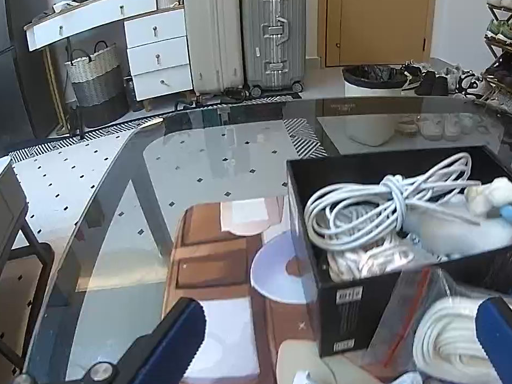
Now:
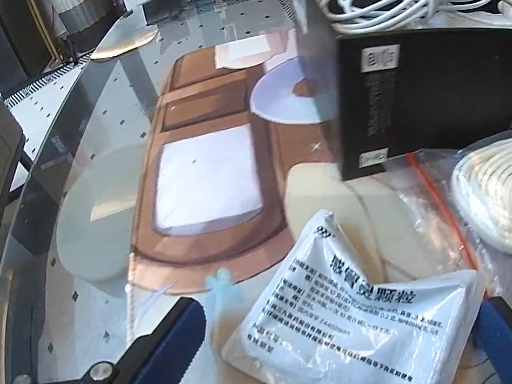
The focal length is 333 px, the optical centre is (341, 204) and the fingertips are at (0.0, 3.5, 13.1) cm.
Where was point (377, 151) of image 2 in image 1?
[347, 341]
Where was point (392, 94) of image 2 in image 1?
[357, 314]
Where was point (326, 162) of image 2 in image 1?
[309, 340]
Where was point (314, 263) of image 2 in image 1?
out of view
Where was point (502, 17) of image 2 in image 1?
[465, 208]
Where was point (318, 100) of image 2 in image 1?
[305, 281]
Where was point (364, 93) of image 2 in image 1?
[337, 313]
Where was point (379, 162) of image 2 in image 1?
[348, 347]
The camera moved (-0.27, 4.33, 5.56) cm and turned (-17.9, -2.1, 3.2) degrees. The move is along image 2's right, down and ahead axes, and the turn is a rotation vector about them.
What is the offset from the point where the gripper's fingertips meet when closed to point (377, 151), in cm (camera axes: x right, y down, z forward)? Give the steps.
In image 1: (347, 341)
Lens distortion: too large to triangulate
Depth by eye ~ 14.6 cm
Right of the camera = (x - centre x) * depth / focal length = (377 - 341) * 14.6 / 333 = 1.6 cm
Down from the camera = (y - centre y) * depth / focal length = (151 - 204) * 14.6 / 333 = -2.3 cm
Offset = (right, down, depth) - fingertips = (1.6, -2.3, 14.6) - (0.0, 3.5, 13.1) = (1.6, -5.8, 1.5) cm
Between the fingers? no
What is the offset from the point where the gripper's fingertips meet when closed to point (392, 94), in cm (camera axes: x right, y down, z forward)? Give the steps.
In image 1: (357, 314)
Lens distortion: too large to triangulate
Depth by eye ~ 12.1 cm
Right of the camera ~ 1.9 cm
Down from the camera ~ -4.2 cm
Offset = (right, down, depth) - fingertips = (1.9, -4.2, 12.1) - (0.0, 3.5, 13.1) = (1.9, -7.7, -1.0) cm
Between the fingers? no
